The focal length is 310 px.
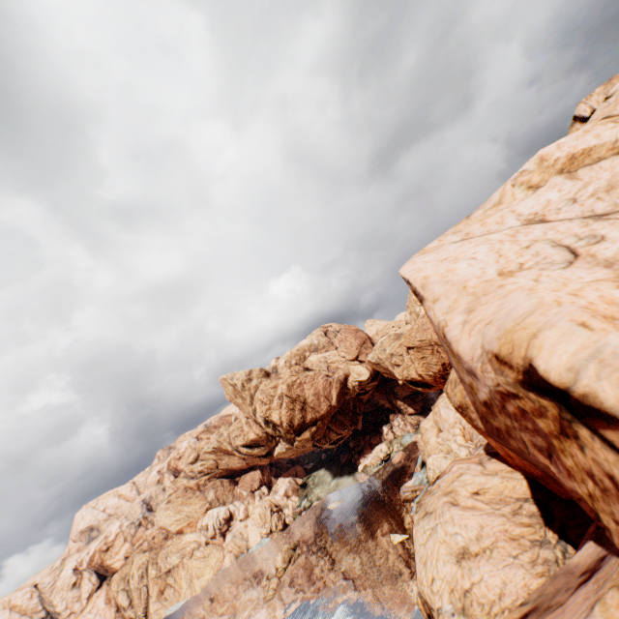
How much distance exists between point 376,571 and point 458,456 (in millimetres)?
21497

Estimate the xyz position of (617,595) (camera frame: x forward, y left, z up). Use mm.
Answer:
(5094, -5070, -4704)

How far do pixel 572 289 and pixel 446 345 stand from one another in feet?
10.5

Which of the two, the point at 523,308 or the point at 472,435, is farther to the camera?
the point at 472,435

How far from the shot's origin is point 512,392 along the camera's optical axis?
262 inches

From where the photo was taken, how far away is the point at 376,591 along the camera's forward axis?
41.4 metres

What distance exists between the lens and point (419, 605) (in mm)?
17656

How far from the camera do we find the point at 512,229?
11.1 meters

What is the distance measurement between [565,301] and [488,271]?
9.51 ft

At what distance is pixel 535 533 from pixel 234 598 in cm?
7673

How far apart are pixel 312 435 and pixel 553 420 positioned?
77893 millimetres

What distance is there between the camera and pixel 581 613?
5.38 metres

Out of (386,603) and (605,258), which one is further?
(386,603)

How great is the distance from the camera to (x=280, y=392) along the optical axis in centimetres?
7969

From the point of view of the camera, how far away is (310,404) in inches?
3059

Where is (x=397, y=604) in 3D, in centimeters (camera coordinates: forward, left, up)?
(3709, -1061, -3541)

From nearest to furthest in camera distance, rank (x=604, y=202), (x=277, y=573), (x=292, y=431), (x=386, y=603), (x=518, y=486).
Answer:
(x=604, y=202), (x=518, y=486), (x=386, y=603), (x=277, y=573), (x=292, y=431)

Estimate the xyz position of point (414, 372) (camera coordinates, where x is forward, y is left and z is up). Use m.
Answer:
(64.62, -21.91, -13.23)

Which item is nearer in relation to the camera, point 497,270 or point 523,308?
point 523,308

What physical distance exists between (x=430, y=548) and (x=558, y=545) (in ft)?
22.3

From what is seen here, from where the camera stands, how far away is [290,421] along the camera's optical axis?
248ft

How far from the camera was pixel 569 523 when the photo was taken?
13.9 metres

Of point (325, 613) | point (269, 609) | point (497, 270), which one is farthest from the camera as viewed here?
point (269, 609)
